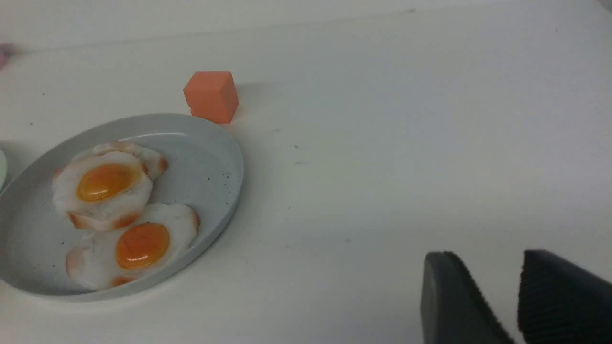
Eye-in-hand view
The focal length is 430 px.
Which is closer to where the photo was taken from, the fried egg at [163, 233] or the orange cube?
fried egg

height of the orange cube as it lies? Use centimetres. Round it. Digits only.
4

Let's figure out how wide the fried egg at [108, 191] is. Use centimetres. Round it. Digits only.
7

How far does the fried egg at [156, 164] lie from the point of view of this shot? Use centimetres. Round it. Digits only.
35

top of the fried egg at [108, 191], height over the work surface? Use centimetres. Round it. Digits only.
2

